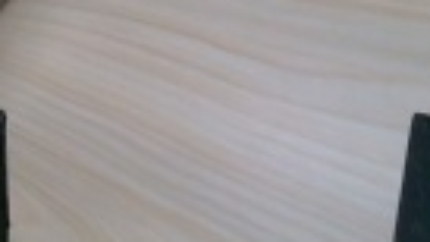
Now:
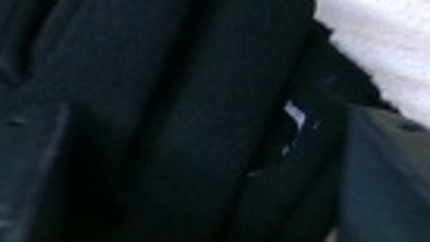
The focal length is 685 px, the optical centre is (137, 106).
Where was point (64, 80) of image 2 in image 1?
out of view
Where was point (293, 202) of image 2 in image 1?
out of view
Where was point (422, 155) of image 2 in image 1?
on the gripper
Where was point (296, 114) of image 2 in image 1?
out of view
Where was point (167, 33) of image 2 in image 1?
out of view
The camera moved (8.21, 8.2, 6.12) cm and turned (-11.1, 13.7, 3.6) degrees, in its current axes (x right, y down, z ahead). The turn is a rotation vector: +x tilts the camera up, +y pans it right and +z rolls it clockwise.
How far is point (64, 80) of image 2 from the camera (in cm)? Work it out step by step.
Same point in image 1: out of view, so can't triangulate
Estimated depth ≈ 9.6 cm
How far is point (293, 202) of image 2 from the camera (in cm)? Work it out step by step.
Same point in image 1: out of view, so can't triangulate
Estimated depth ≈ 9.2 cm
